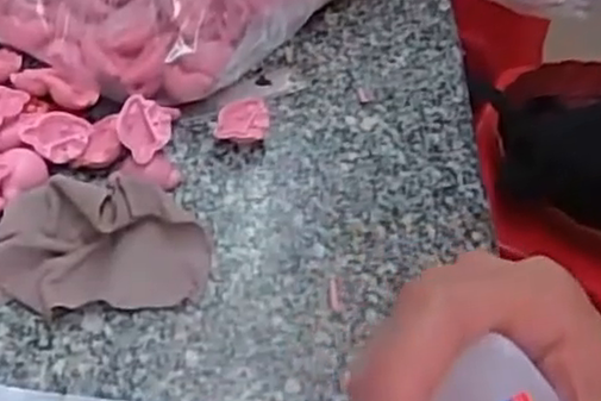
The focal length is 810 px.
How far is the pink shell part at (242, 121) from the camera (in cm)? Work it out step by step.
Edge pixels: (214, 124), (270, 124)
Physical size ≈ 3.2 cm
Apparent size = 270 − 214 = 56 px
Distance from the camera = focal length × physical size / apparent size = 810 × 3.2 / 56 = 46.3 cm
